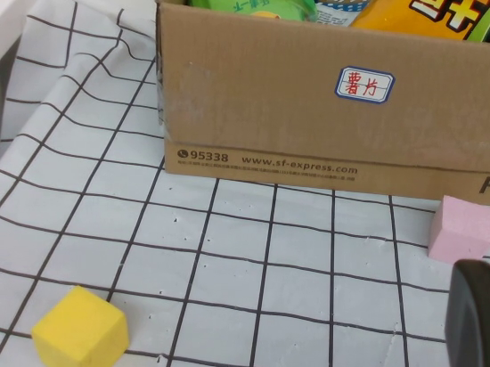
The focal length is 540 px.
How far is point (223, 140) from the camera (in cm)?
43.1
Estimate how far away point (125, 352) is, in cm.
33.0
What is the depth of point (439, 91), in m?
0.394
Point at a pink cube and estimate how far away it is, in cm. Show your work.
Location: (460, 227)
Edge pixels: (453, 263), (469, 202)
Apparent span = sqrt((469 - 453)^2 + (263 - 202)^2) = 63 px
Real span: about 4.9 cm
Distance = focal length * real span / apparent span = 540 * 4.9 / 63 = 42.0 cm
